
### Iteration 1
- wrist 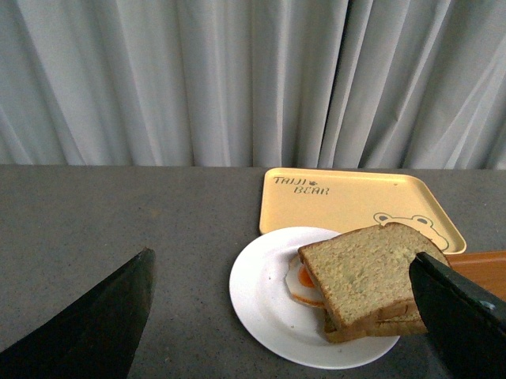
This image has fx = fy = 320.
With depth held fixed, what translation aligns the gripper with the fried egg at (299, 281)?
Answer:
Getting the TCP in line with the fried egg at (299, 281) takes 49mm to the right and 215mm down.

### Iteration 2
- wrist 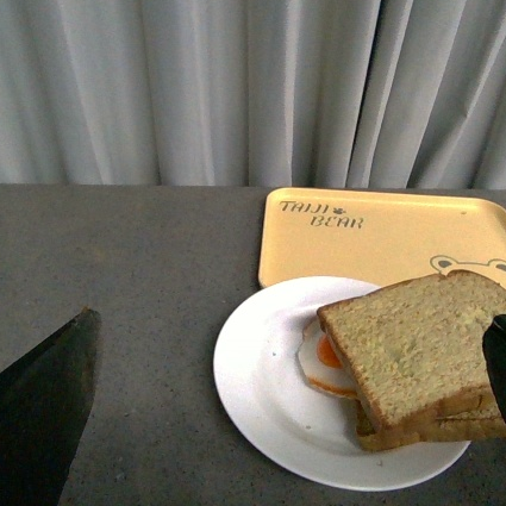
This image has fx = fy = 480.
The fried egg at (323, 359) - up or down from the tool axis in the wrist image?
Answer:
In the camera picture, the vertical way to aim at the fried egg at (323, 359) is down.
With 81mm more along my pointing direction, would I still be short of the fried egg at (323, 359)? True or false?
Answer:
True.
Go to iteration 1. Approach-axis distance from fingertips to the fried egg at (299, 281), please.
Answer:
Ignoring sideways offset, the fried egg at (299, 281) is ahead of the fingertips along the gripper's axis by 202mm.
